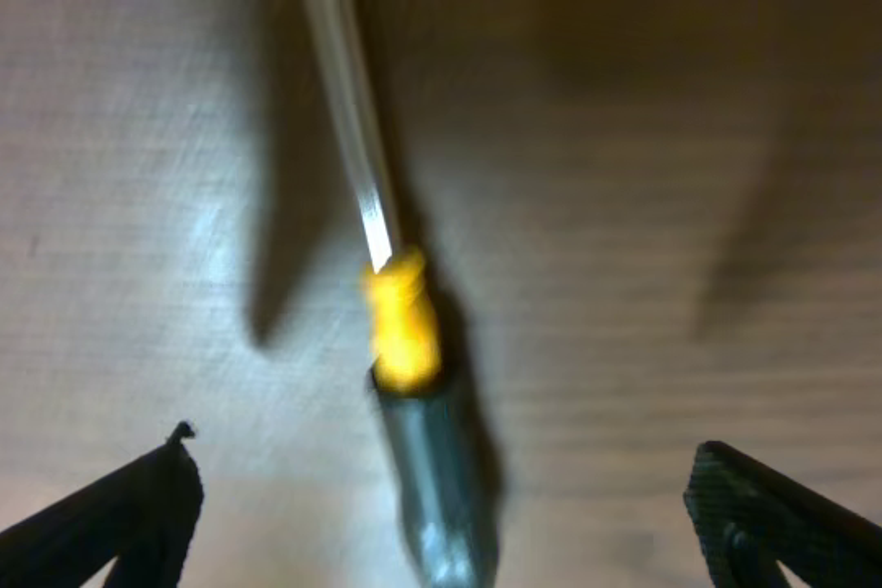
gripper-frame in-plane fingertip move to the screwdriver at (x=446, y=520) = right by 0.2cm, then down by 2.2cm
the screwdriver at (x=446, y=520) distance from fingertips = 2.5cm
